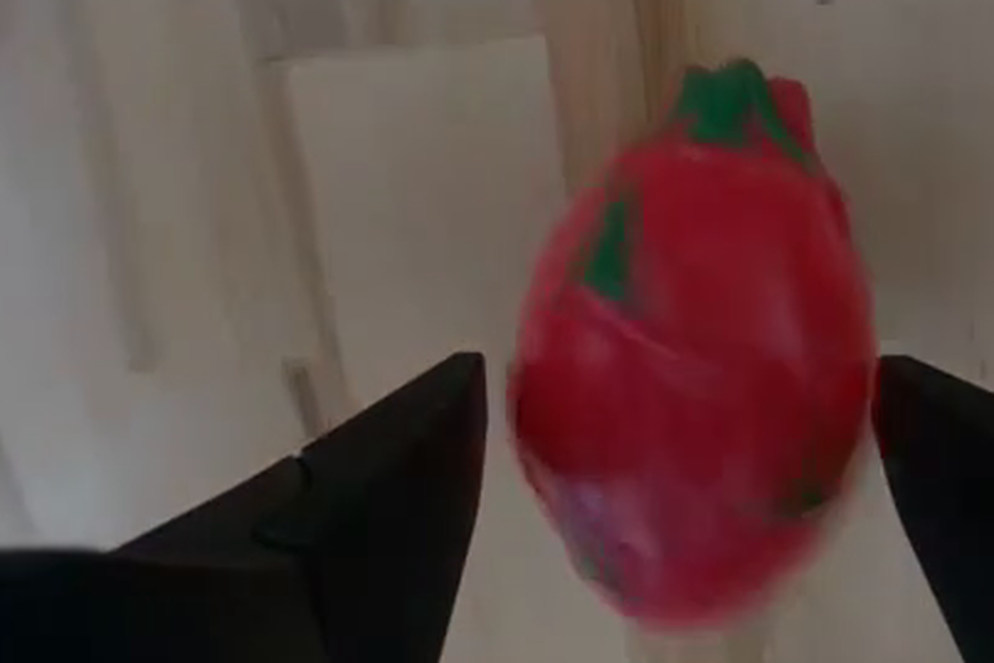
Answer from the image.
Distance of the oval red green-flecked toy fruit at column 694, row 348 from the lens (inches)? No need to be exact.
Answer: ~3 in.
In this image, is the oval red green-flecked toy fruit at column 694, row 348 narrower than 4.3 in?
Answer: Yep.
